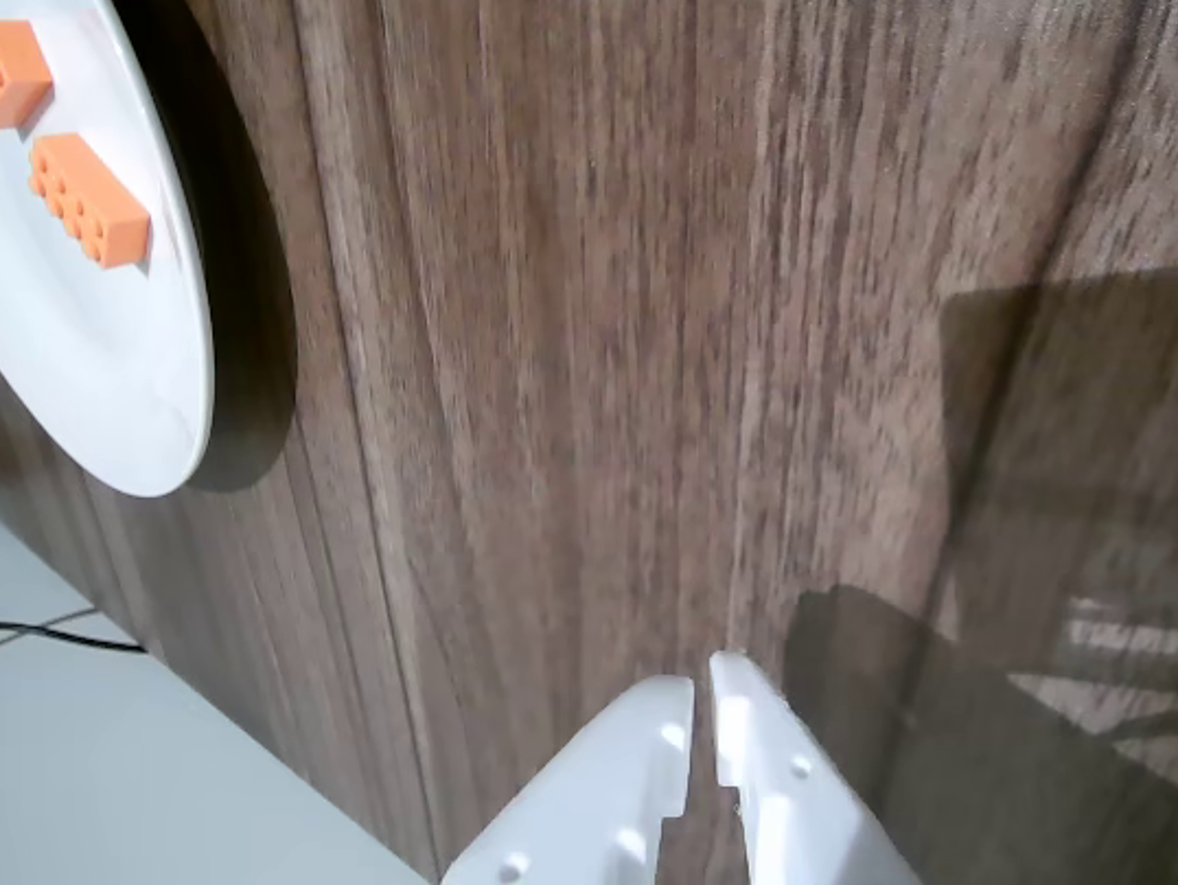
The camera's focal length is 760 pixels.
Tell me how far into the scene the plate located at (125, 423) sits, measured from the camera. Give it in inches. 9.8 inches
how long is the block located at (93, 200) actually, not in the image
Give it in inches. 1.7 inches
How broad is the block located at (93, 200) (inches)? 0.8 inches
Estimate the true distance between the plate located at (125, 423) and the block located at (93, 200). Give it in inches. 3.1 inches
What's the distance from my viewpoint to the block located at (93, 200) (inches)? 8.1 inches
